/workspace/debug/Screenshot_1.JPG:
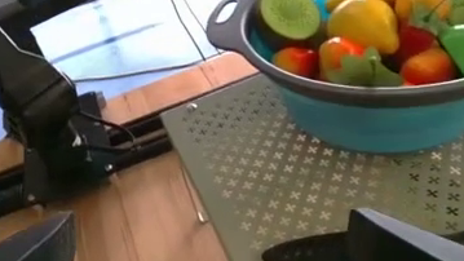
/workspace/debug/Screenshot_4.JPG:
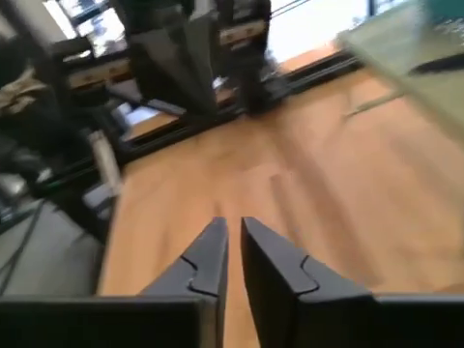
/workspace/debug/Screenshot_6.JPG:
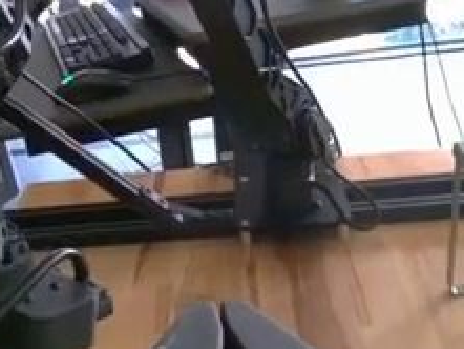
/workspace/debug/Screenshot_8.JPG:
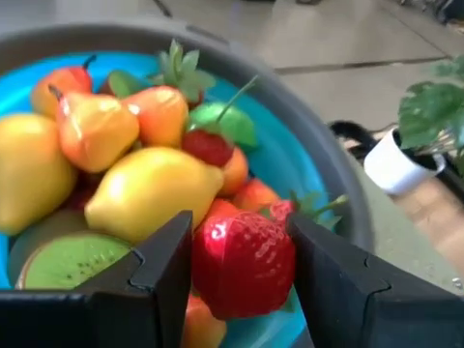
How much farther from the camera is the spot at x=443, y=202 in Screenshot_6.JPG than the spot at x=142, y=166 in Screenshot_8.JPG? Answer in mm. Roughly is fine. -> 659
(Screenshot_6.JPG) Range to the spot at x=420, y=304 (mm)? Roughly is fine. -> 645
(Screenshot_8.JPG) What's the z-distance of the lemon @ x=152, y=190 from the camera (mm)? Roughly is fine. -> 121
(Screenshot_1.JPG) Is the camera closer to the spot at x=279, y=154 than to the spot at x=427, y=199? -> No.
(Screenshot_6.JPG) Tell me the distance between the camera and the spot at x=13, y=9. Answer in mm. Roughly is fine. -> 375
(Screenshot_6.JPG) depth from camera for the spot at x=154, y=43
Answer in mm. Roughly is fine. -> 1204
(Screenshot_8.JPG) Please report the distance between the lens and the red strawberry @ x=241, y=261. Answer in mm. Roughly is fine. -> 85
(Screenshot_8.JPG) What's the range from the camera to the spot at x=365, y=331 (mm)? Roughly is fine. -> 62
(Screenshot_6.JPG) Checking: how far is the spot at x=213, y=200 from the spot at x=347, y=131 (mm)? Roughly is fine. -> 2286
